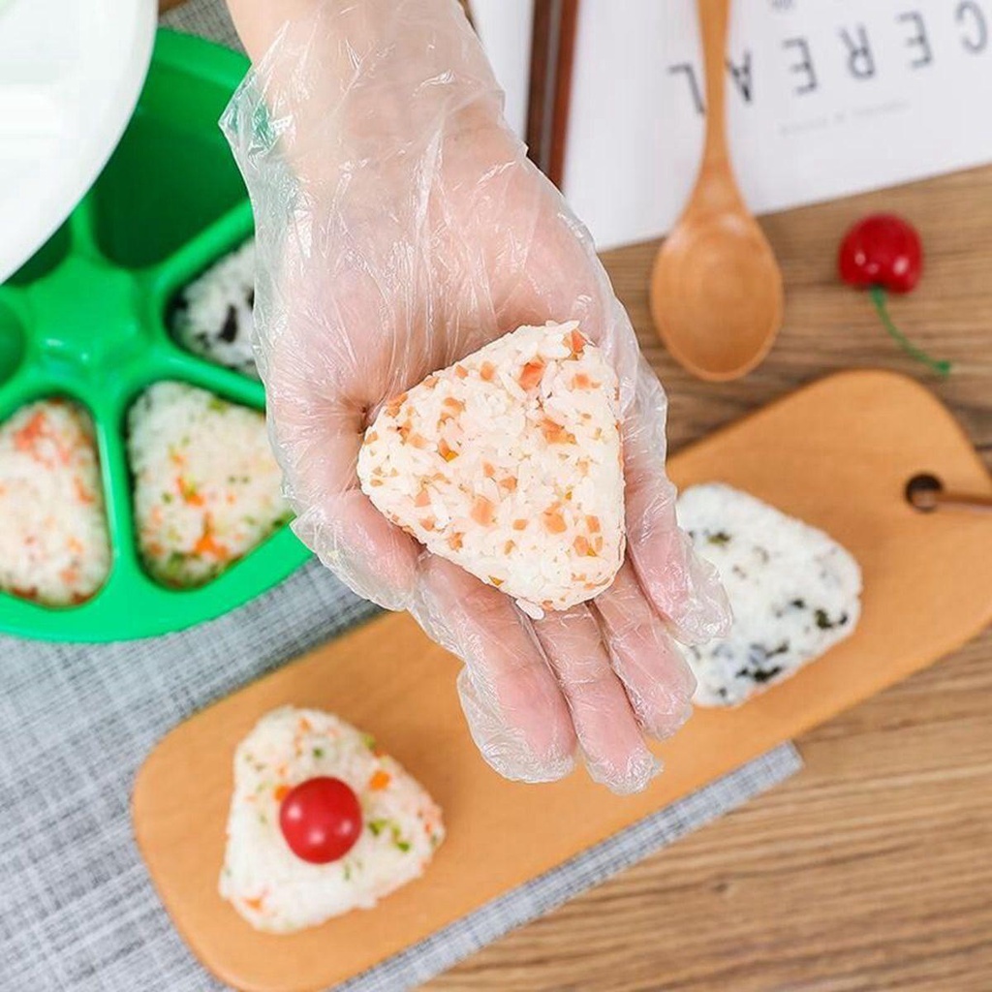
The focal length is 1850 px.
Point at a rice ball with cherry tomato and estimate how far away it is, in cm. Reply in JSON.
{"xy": [321, 823], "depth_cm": 53.9}
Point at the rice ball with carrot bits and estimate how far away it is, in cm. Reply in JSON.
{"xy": [511, 466], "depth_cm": 46.2}
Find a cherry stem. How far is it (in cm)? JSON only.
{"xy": [903, 338], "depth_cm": 59.9}
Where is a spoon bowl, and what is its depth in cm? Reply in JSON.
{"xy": [716, 294], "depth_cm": 59.0}
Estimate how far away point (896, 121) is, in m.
0.604
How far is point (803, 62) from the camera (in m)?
0.604
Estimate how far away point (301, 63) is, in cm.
49.9
